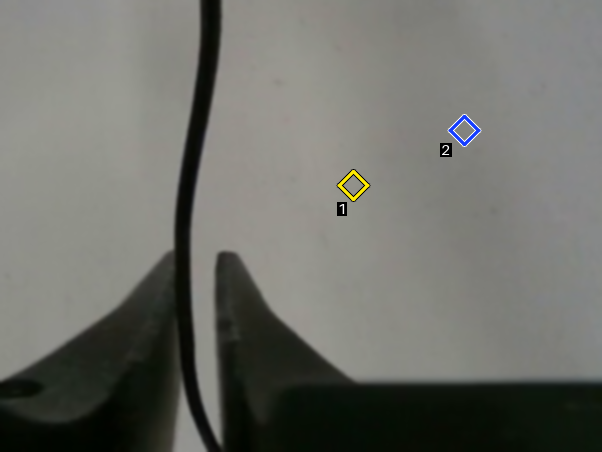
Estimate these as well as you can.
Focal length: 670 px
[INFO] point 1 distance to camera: 15 inches.
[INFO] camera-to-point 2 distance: 15 inches.
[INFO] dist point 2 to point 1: 3 inches.
